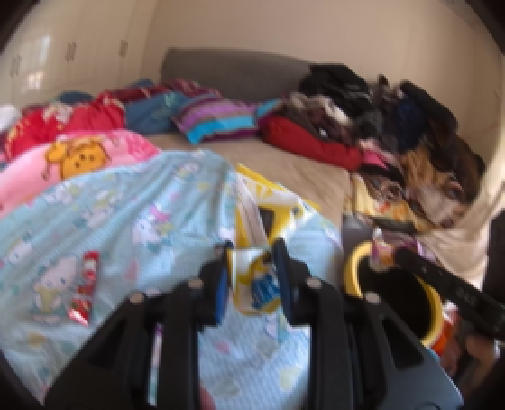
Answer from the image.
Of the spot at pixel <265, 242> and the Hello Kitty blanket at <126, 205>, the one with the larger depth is the Hello Kitty blanket at <126, 205>.
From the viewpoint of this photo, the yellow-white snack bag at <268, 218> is 13.3cm away.
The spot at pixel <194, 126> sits 66.0cm from the camera.
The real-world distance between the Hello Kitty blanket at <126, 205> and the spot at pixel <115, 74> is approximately 275.7cm.
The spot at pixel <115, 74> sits 171.8cm from the camera.
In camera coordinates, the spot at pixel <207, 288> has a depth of 7.4cm.
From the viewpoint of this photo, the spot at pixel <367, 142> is 82.7cm away.
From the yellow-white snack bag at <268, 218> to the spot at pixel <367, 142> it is 95.2cm.
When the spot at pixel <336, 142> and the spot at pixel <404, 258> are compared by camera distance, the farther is the spot at pixel <336, 142>.
